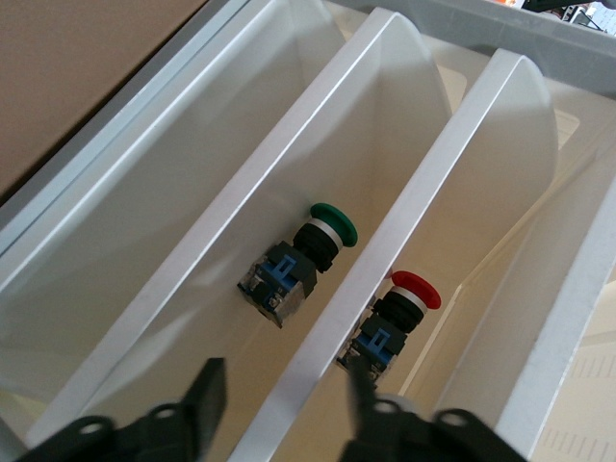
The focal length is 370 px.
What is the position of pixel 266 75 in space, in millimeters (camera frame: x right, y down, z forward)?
(-27, -97, 227)

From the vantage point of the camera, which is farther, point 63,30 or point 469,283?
point 469,283

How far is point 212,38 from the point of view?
193 mm

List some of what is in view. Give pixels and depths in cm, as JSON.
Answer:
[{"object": "green-capped button", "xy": [299, 265], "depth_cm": 21.9}]

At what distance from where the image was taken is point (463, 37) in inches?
7.31

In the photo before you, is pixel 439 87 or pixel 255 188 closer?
pixel 255 188

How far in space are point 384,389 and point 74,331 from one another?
323 mm

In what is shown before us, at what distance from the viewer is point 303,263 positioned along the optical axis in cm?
22.0

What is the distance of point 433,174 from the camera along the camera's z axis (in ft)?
0.505

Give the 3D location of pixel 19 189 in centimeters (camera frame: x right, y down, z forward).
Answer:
(-13.1, -2.1, 16.7)

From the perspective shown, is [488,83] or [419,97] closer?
[488,83]

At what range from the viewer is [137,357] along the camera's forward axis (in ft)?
0.483

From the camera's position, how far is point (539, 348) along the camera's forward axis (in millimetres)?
131

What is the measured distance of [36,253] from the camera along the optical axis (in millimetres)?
160

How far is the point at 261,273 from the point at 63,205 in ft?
0.336

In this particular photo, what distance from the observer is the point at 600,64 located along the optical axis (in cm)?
16.3

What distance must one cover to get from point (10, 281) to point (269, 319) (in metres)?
0.128

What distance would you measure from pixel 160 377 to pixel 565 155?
0.242 metres
